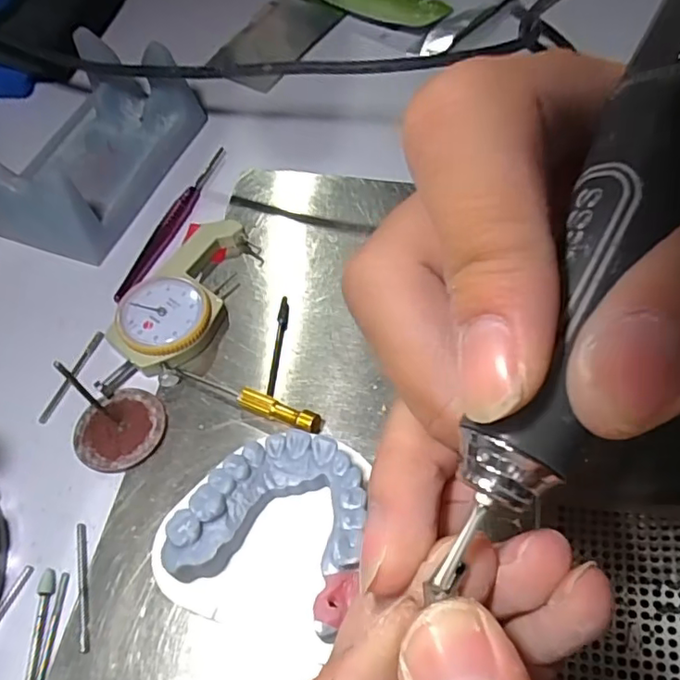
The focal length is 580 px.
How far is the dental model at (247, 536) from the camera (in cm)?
18.7
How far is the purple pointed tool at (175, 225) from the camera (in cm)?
26.9
